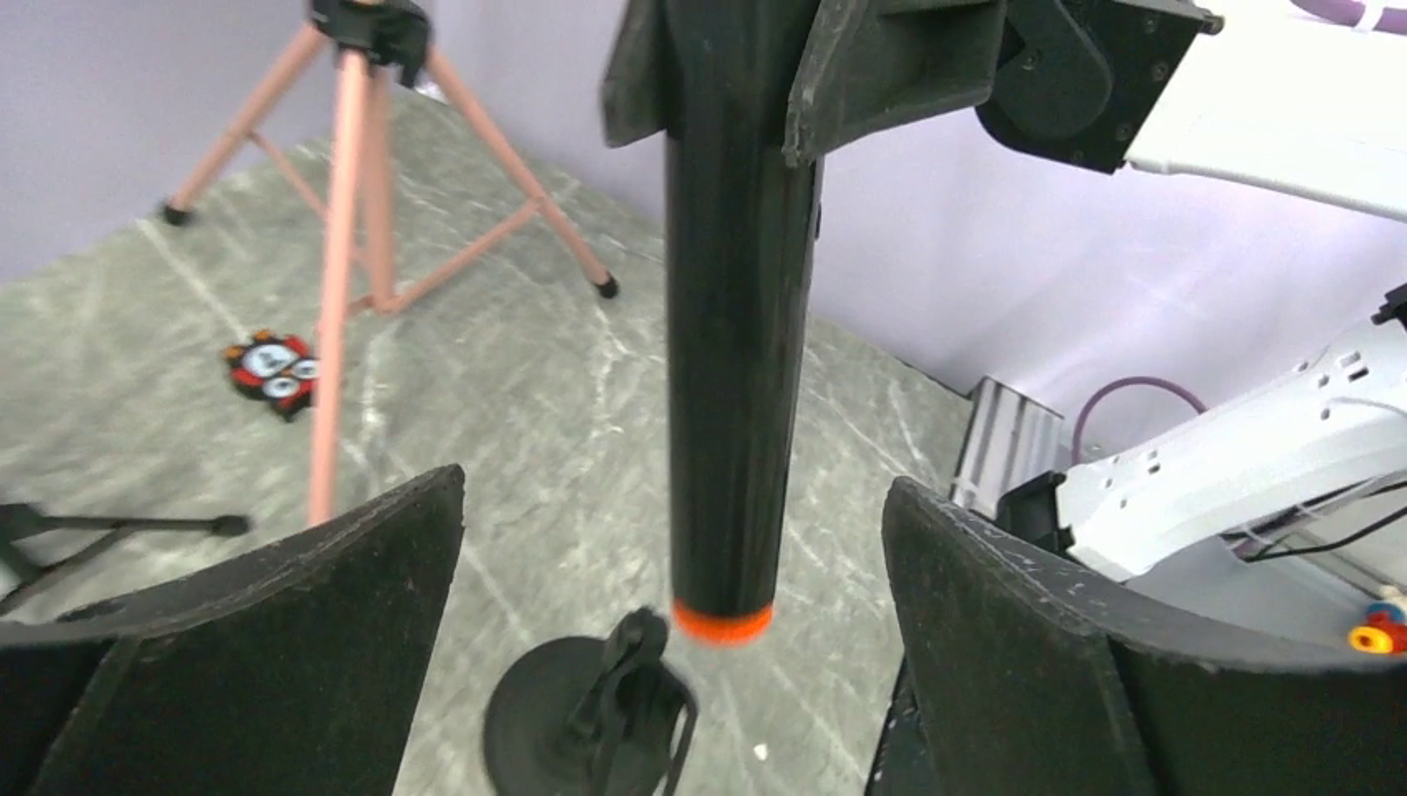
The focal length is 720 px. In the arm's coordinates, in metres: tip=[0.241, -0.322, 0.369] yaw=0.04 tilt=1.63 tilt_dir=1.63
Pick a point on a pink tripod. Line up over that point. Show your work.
Pink tripod: at (364, 62)
Where the gripper would land: below the picture
Offset right in the picture ≈ -0.161 m
Offset up in the picture ≈ 0.298 m
Picture right, in the arm's axes = (cos(yaw), sin(yaw)) = (cos(0.04), sin(0.04)) = (0.999, 0.040)
Picture up, in the arm's axes = (-sin(yaw), cos(yaw)) = (-0.040, 0.999)
Move = offset right × picture right + offset up × picture up = -0.161 × (0.999, 0.040) + 0.298 × (-0.040, 0.999) = (-0.173, 0.291) m
New position = tip + move = (0.241, -0.322) + (-0.173, 0.291) = (0.068, -0.031) m
Length of the move = √((-0.173)² + 0.291²) = 0.339 m
Already lined up (within 0.02 m)? 0.339 ≥ 0.02, so no
